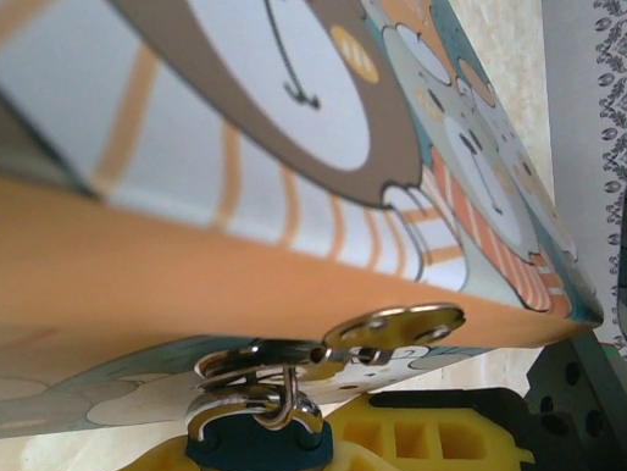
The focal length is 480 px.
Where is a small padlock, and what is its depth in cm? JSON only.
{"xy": [256, 464], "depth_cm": 7.9}
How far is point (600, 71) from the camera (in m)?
0.531
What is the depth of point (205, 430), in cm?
8.4
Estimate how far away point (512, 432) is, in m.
0.114
